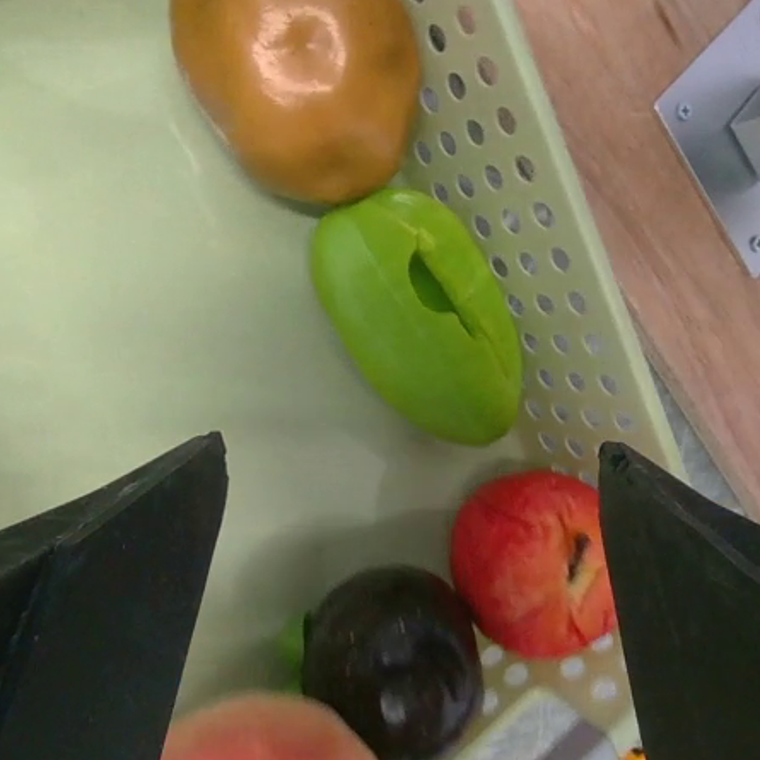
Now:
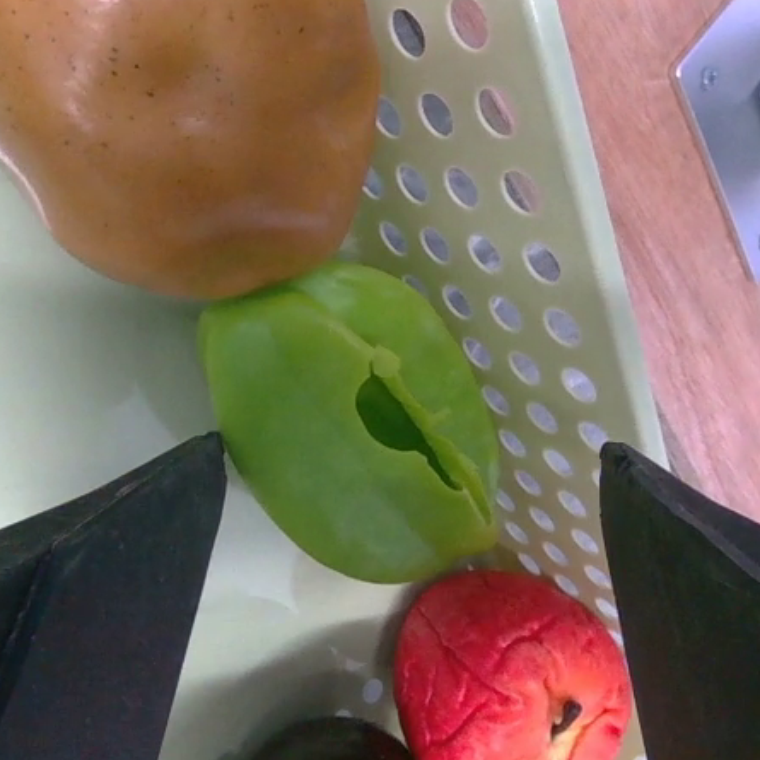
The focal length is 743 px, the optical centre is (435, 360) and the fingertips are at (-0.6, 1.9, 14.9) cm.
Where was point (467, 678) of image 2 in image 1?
[500, 518]
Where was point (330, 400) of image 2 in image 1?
[391, 270]
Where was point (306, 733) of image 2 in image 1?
[370, 574]
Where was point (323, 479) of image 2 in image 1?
[390, 335]
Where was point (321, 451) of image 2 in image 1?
[387, 314]
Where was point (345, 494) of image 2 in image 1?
[405, 348]
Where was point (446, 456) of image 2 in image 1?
[472, 319]
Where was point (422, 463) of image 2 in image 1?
[455, 322]
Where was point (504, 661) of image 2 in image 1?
[528, 501]
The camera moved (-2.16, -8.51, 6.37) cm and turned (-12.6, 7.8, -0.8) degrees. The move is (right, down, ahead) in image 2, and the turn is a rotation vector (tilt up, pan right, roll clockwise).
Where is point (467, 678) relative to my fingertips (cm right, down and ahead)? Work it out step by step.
Match in image 1: (500, 518)
Lens distortion: small
Corrected for the turn = (500, 518) rotated by (12.6, -7.8, 0.8) degrees = (397, 352)
Disparity in y = 352 − 678 = -326 px
Pixels from centre = 352 − 360 = -8 px
Depth = (focal length × move down − pixels from centre × move ahead) ÷ disparity = (743 × (-8.51) − (-8) × 6.37) ÷ (-326) = (-6322.93 − (-50.96)) ÷ (-326) = -6271.97 ÷ (-326) = 19.2 cm
Right of the camera = (x − centre x) × depth ÷ focal length = (467 − 435) × 19.2 ÷ 743 = 0.8 cm
Down from the camera = (y − centre y) × depth ÷ focal length = (678 − 360) × 19.2 ÷ 743 = 8.2 cm
From the fingertips = (right, down, depth) − fingertips = (0.8, 8.2, 19.2) − (-0.6, 1.9, 14.9) = (1.4, 6.3, 4.3) cm
Between the fingers? no
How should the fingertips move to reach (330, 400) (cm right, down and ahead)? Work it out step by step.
Match in image 1: (391, 270)
Lens distortion: small
Corrected for the turn = (391, 270) rotated by (12.6, -7.8, 0.8) degrees = (285, 92)
Disparity in y = 92 − 400 = -308 px
Pixels from centre = 92 − 360 = -268 px
Depth = (focal length × move down − pixels from centre × move ahead) ÷ disparity = (743 × (-8.51) − (-268) × 6.37) ÷ (-308) = (-6322.93 − (-1707.16)) ÷ (-308) = -4615.77 ÷ (-308) = 15.0 cm
Right of the camera = (x − centre x) × depth ÷ focal length = (330 − 435) × 15.0 ÷ 743 = -2.1 cm
Down from the camera = (y − centre y) × depth ÷ focal length = (400 − 360) × 15.0 ÷ 743 = 0.8 cm
From the fingertips = (right, down, depth) − fingertips = (-2.1, 0.8, 15.0) − (-0.6, 1.9, 14.9) = (-1.5, -1.1, 0.1) cm
Between the fingers? maybe
